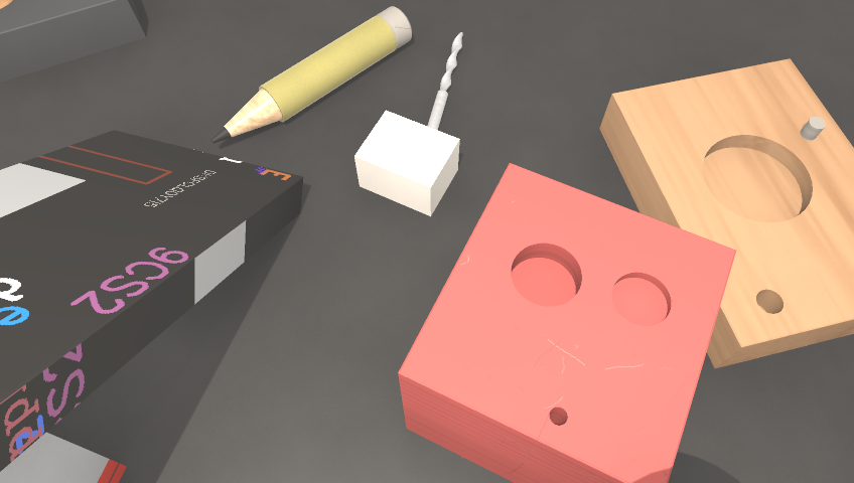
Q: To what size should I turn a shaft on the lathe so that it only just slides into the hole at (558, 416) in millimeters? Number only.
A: 5
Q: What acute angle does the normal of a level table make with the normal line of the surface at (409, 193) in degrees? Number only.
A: 90
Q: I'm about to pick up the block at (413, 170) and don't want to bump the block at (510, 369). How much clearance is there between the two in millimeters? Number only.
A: 31
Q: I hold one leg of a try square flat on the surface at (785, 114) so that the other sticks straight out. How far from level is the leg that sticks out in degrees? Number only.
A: 90
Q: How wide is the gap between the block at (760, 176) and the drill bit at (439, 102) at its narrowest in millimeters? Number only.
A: 71
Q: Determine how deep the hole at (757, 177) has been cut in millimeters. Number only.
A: 8
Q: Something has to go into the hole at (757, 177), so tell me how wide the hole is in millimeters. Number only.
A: 41
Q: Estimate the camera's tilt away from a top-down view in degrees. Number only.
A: 29
